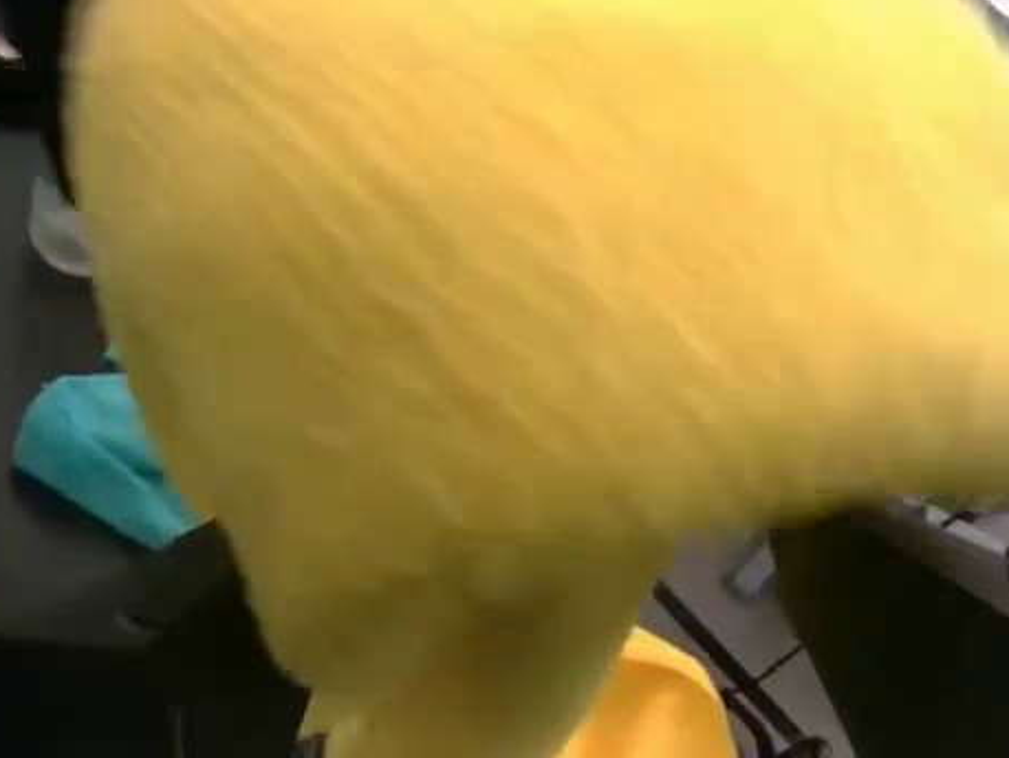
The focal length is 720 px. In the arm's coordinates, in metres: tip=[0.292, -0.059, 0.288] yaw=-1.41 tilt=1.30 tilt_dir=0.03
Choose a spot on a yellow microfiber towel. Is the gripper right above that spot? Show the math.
Yellow microfiber towel: pixel (598, 272)
Going straight down, the gripper lands at: (570, 486)
Error right in the picture ≈ -0.023 m (as if seen from straight overhead; perspective puts the point's pixel right of the landing spot)
Error up in the picture ≈ -0.022 m (as if seen from straight overhead; perspective puts the point's pixel above the landing spot)
Picture right, in the arm's axes = (cos(yaw), sin(yaw)) = (cos(-1.41), sin(-1.41)) = (0.160, -0.987)
Picture up, in the arm's axes = (-sin(yaw), cos(yaw)) = (0.987, 0.160)
Move = error right × picture right + error up × picture up = -0.023 × (0.160, -0.987) + (-0.022) × (0.987, 0.160) = (-0.025, 0.019) m
Goal = tip + move = (0.292, -0.059) + (-0.025, 0.019) = (0.267, -0.040) m
Distance to move = √((-0.025)² + 0.019²) = 0.031 m
Lined up (within 0.02 m)? 0.031 ≥ 0.02, so no
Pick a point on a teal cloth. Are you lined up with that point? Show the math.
Teal cloth: pixel (84, 448)
Going straight down, the gripper lands at: (570, 486)
Error right in the picture ≈ -0.135 m
Error up in the picture ≈ 0.194 m
Picture right, in the arm's axes = (cos(yaw), sin(yaw)) = (cos(-1.41), sin(-1.41)) = (0.160, -0.987)
Picture up, in the arm's axes = (-sin(yaw), cos(yaw)) = (0.987, 0.160)
Move = error right × picture right + error up × picture up = -0.135 × (0.160, -0.987) + 0.194 × (0.987, 0.160) = (0.170, 0.164) m
Goal = tip + move = (0.292, -0.059) + (0.170, 0.164) = (0.462, 0.105) m
Distance to move = √(0.170² + 0.164²) = 0.236 m
Lined up (within 0.02 m)? 0.236 ≥ 0.02, so no
